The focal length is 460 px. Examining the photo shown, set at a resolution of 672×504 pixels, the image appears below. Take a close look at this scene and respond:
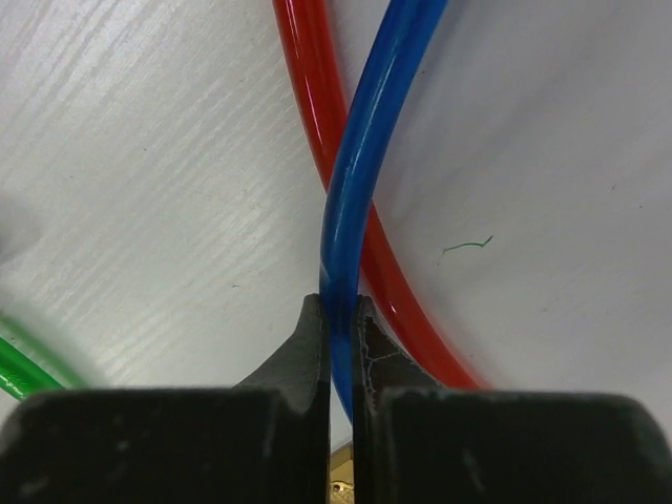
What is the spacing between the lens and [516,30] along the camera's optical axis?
0.120 meters

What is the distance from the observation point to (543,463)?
31 millimetres

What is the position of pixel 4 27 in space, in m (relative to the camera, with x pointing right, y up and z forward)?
(-0.087, 0.059, 0.121)

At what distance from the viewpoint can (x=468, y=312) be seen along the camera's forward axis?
167mm

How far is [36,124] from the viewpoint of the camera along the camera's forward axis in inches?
5.23

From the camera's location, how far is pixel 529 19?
0.119 metres

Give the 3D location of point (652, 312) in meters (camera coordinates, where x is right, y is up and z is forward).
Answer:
(0.120, -0.023, 0.167)

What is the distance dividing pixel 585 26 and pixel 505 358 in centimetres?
11.8

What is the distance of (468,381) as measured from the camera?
17.9 centimetres

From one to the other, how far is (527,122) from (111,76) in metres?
0.119

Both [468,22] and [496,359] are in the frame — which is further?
[496,359]

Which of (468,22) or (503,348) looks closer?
(468,22)

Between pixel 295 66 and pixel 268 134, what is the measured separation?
0.073 ft

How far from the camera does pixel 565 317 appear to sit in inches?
6.63

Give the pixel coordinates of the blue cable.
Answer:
[368,137]

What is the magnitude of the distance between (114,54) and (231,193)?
0.159ft

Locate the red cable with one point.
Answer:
(310, 116)

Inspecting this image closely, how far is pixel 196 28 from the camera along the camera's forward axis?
0.121 m

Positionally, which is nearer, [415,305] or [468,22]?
[468,22]
